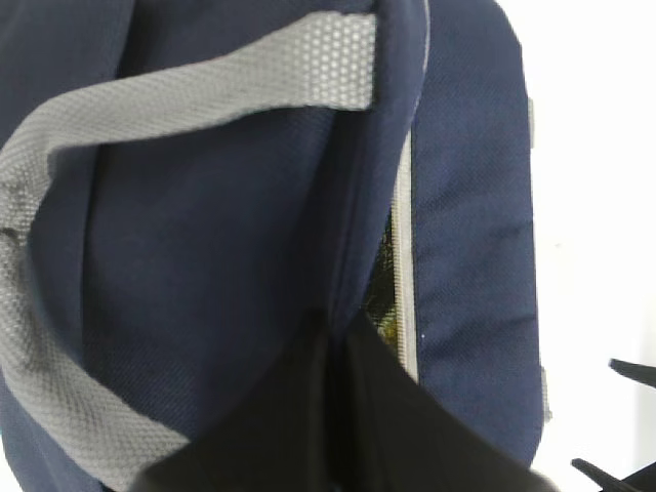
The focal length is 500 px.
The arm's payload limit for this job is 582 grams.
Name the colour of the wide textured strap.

The wide textured strap is light grey.

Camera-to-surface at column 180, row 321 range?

14.9 centimetres

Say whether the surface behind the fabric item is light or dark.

Light

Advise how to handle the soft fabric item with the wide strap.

Grip a thick fold of the fabric or the strap firmly, and lift slowly so it doesn't snag.

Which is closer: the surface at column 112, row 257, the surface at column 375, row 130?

the surface at column 375, row 130

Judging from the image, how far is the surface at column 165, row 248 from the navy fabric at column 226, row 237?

2.0 centimetres

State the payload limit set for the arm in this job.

The payload limit is 582 grams.

